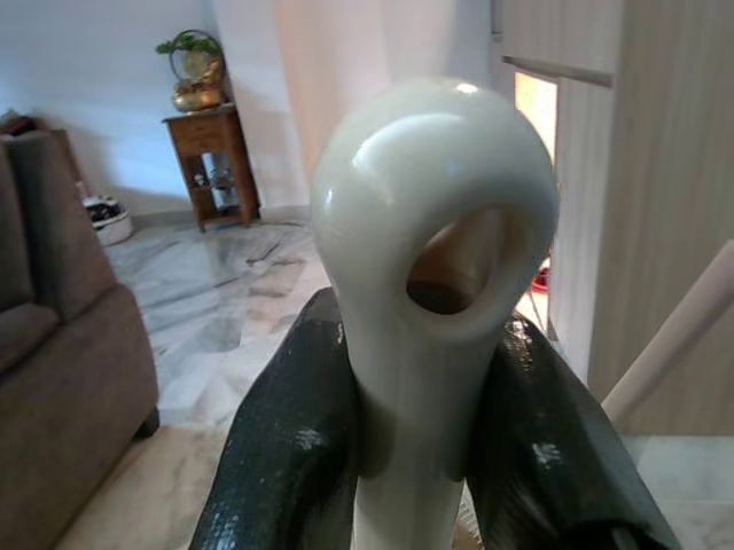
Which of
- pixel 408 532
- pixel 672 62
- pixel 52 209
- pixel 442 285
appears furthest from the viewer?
pixel 52 209

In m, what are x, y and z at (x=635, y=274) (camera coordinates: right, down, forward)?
(0.513, 0.004, 0.910)

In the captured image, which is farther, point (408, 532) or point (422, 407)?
point (408, 532)

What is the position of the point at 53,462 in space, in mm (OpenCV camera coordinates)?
(-628, 373, 910)

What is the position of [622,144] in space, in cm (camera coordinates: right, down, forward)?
(43.8, -22.4, 82.0)

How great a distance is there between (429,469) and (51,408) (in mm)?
1072

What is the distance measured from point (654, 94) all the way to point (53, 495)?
1.334 m

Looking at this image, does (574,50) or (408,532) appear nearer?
(408,532)

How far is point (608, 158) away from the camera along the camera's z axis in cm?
84.2

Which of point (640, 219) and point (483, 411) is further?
point (640, 219)

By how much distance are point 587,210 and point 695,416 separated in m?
0.530

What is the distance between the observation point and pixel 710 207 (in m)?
0.844

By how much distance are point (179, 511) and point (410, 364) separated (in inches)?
48.11

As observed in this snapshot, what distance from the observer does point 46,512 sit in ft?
2.968

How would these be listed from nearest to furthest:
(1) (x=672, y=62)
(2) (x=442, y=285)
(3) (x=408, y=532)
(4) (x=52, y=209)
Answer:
(2) (x=442, y=285) < (3) (x=408, y=532) < (1) (x=672, y=62) < (4) (x=52, y=209)

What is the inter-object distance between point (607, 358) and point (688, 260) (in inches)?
10.03

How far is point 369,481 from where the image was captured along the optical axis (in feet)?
0.251

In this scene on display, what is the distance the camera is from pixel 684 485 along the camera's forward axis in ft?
3.145

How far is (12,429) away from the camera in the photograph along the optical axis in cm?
82.6

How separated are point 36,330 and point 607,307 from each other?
3.714ft

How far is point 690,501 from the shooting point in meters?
0.926

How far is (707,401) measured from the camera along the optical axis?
3.331 feet

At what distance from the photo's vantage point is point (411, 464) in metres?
0.074
